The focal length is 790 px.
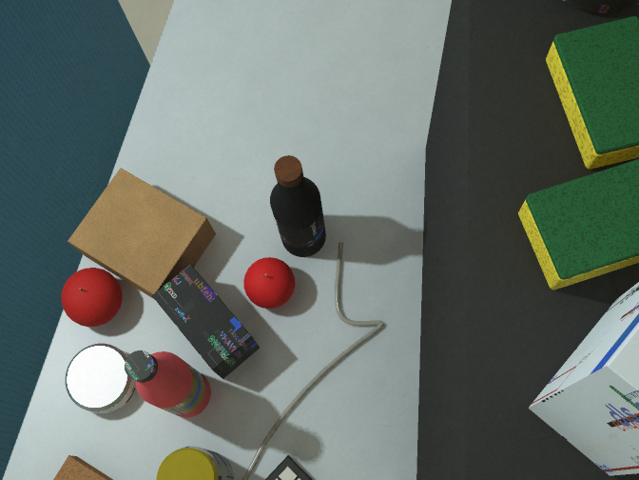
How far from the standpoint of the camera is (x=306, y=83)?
113.7cm

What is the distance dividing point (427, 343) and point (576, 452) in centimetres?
38.7

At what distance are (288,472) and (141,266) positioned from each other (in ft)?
1.025

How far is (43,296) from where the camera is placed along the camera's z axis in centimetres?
175.4

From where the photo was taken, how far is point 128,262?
99.7 cm

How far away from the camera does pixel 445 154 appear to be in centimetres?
76.0

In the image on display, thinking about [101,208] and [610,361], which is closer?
[610,361]

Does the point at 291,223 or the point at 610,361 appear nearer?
the point at 610,361

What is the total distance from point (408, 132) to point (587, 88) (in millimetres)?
567

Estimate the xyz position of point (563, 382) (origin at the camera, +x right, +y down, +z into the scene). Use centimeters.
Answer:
(13.5, 7.9, 44.3)

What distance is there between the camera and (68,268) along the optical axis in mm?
1852

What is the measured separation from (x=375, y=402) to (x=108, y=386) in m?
0.332

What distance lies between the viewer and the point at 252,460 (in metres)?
0.976

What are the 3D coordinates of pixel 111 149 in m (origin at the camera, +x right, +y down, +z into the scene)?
(-0.510, -0.223, 1.939)

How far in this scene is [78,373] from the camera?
0.990m

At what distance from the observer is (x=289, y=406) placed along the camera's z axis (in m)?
0.992

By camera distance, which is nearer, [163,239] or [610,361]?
[610,361]
